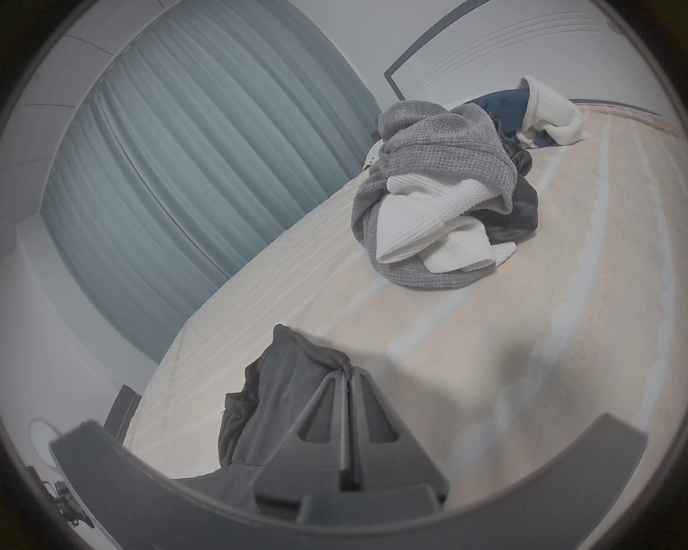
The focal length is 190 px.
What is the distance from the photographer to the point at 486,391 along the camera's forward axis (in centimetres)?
7.4

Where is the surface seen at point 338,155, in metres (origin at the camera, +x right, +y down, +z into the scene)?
(-0.037, -0.855, 1.194)

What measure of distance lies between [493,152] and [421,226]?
0.072 m

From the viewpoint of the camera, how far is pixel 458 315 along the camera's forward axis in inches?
4.60

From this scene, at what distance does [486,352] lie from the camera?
0.088 metres

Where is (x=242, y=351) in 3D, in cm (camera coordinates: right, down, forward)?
(-16.1, 12.2, 26.1)

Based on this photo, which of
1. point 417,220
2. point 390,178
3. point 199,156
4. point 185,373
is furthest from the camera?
point 199,156

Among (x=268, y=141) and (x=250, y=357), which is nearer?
(x=250, y=357)

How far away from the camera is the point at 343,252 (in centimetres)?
30.6

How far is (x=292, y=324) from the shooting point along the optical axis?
23.3cm

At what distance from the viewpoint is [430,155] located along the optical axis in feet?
0.352

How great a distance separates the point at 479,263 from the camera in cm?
11.1

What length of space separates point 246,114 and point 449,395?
1.551 metres

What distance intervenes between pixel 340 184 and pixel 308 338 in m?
1.298

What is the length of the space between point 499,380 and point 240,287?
2.296ft

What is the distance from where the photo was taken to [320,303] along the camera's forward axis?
231 mm

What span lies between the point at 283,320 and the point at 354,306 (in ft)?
0.407

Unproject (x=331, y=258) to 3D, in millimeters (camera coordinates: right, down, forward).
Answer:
(-20, -28, 316)

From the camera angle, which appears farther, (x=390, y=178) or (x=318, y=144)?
(x=318, y=144)

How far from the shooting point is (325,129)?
1.096 meters

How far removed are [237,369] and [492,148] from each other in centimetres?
36.4

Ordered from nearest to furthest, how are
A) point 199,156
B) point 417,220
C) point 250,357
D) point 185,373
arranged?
point 417,220, point 250,357, point 185,373, point 199,156

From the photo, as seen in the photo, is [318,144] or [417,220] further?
[318,144]
